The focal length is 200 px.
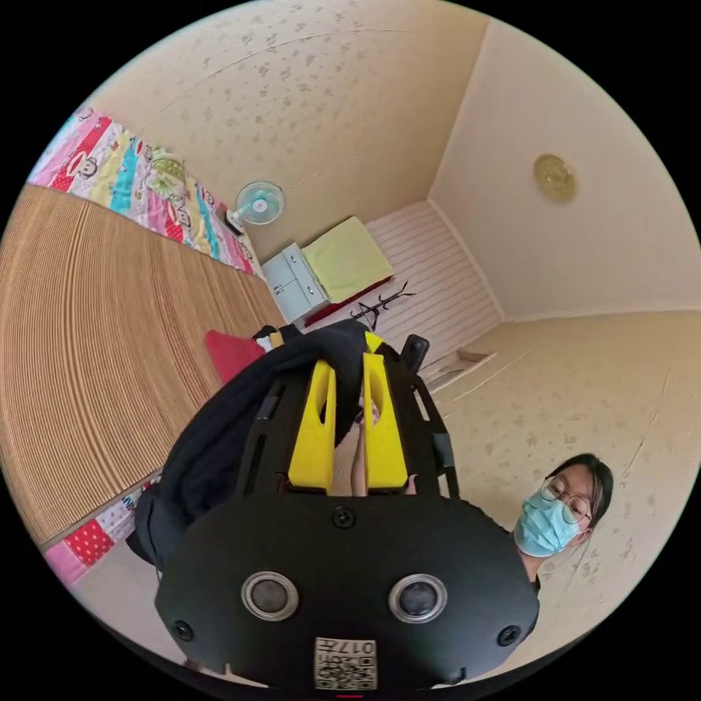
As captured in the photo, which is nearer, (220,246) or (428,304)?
(220,246)

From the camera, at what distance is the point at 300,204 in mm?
1938

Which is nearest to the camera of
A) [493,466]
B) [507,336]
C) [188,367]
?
[188,367]

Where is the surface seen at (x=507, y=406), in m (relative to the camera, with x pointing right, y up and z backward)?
(1.098, -0.339, -1.220)

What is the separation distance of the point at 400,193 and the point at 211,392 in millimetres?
3481

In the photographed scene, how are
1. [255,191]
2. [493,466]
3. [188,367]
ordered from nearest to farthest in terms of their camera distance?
[188,367] → [493,466] → [255,191]

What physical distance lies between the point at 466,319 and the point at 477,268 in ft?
3.102

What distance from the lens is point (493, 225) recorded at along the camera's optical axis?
2.091 meters

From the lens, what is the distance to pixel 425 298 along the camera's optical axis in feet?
10.302

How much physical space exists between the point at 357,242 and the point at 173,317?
2711 millimetres

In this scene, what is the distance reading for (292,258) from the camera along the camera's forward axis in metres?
2.583

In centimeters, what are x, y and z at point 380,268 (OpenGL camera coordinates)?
(36.7, 127.7, -271.9)

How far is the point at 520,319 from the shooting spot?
8.599 feet

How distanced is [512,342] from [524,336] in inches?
6.79

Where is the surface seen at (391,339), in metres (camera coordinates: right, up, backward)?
(0.576, 0.300, -3.156)

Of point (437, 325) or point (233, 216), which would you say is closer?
point (233, 216)

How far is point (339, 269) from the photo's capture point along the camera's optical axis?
274.2 cm

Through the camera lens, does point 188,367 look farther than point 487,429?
No

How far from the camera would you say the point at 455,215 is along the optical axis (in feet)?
8.610

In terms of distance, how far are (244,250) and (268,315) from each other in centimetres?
68.7

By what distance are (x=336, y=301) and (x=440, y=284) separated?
1759 millimetres

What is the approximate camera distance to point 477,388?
172.1 cm

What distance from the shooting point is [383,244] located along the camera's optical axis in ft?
9.988
